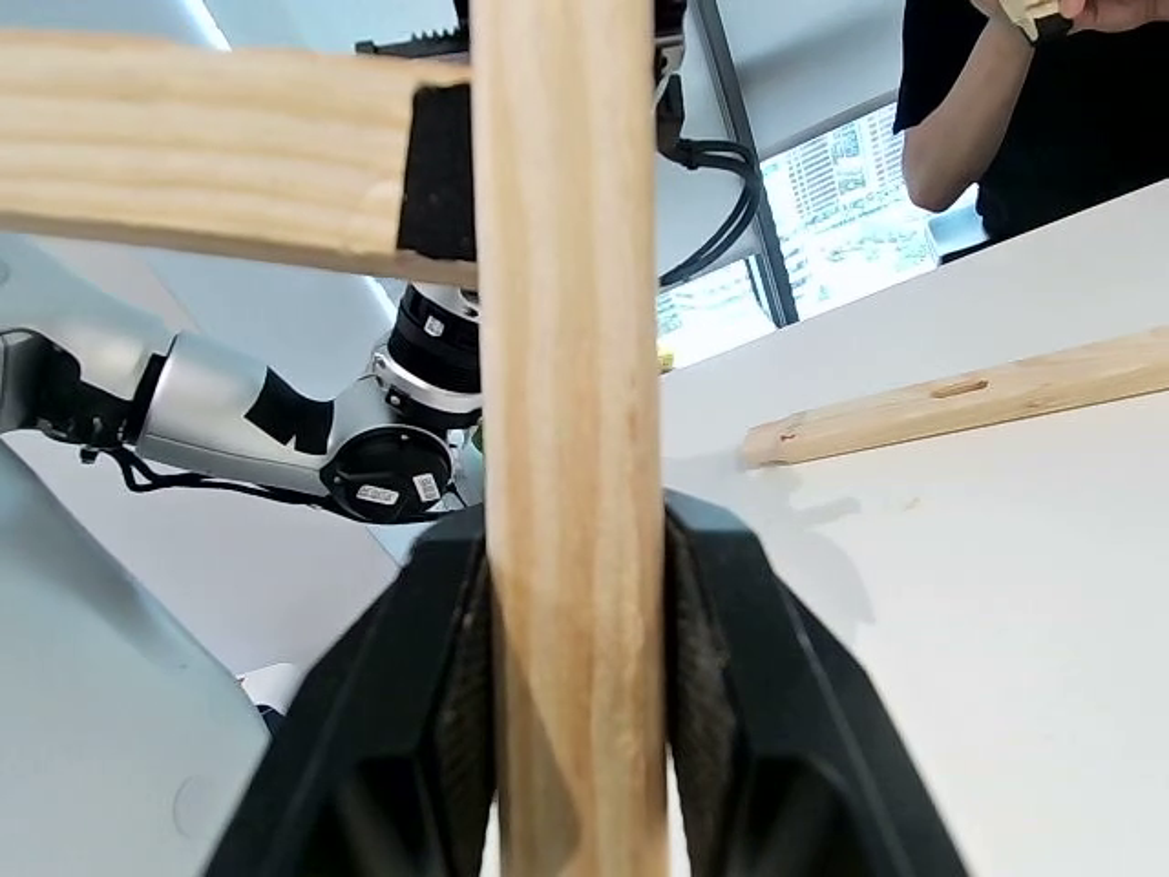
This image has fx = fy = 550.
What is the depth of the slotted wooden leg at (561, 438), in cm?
7.4
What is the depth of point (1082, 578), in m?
0.239
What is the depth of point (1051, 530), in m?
0.262
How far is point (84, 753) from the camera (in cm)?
20.1
